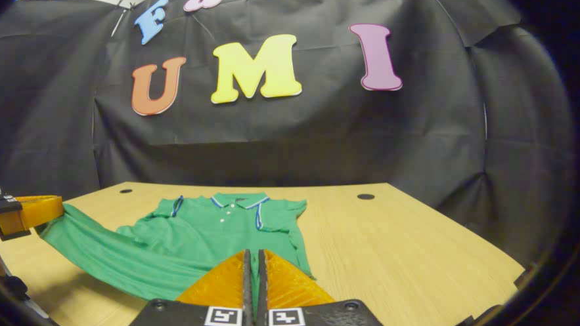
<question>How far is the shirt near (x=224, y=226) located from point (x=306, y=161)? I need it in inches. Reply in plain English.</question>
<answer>My estimate is 16.4 in.</answer>
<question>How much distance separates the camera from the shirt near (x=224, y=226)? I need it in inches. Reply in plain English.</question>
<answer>The camera is 16.3 in from the shirt near (x=224, y=226).</answer>
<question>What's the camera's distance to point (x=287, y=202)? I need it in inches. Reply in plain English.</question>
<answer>Approximately 22.1 in.</answer>
